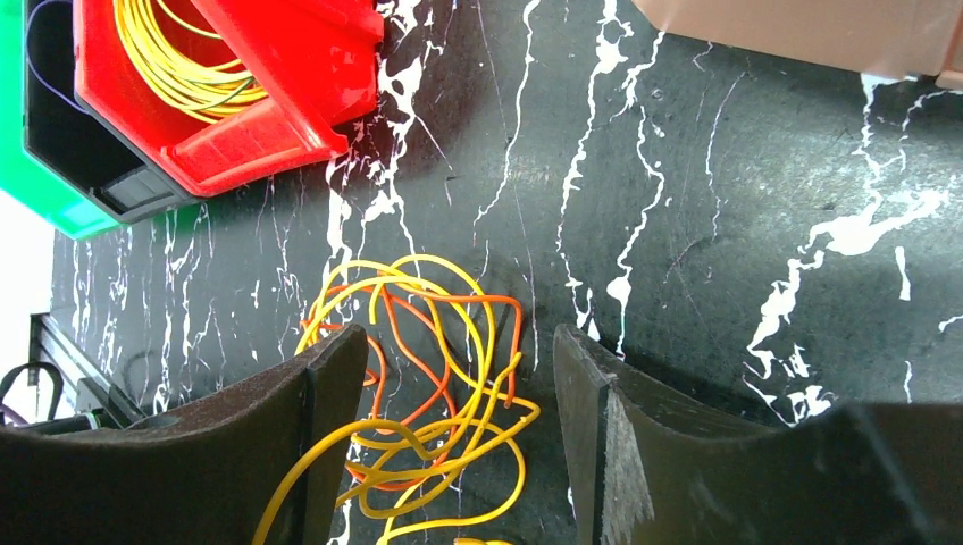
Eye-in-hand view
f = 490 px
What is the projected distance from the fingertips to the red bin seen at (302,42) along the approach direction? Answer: 9.5 centimetres.
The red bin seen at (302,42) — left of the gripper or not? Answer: Yes.
